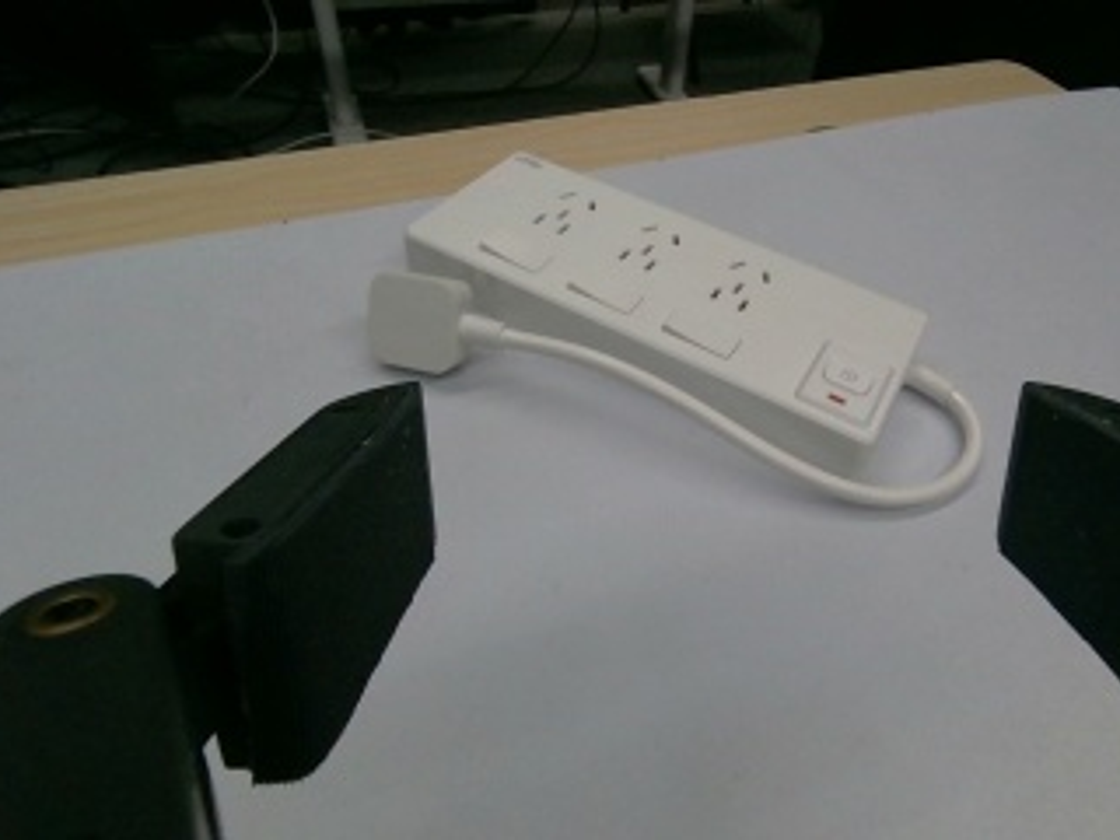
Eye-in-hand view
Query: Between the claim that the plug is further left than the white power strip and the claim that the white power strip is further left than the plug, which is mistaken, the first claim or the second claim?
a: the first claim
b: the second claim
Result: b
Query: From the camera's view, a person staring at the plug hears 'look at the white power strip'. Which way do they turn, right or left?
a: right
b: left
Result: a
